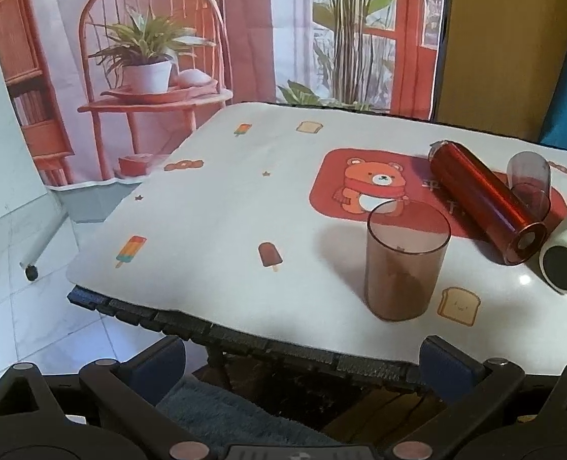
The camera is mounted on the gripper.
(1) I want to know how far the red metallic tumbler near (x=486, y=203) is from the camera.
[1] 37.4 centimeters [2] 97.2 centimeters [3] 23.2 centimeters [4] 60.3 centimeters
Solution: [1] 37.4 centimeters
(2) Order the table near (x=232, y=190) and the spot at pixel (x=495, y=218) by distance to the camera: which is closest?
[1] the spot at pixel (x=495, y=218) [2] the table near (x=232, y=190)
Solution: [1] the spot at pixel (x=495, y=218)
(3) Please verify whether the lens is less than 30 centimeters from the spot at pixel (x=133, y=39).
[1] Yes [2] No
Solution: [2] No
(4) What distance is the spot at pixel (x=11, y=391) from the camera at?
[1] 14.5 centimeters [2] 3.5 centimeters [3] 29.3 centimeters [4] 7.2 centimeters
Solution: [4] 7.2 centimeters
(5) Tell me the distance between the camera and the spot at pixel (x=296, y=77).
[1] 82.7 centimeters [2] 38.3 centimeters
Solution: [1] 82.7 centimeters
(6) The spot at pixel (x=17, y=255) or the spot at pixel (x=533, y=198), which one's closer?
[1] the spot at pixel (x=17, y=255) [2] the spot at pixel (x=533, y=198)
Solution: [2] the spot at pixel (x=533, y=198)
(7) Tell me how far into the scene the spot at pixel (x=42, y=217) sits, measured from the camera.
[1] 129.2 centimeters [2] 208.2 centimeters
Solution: [1] 129.2 centimeters
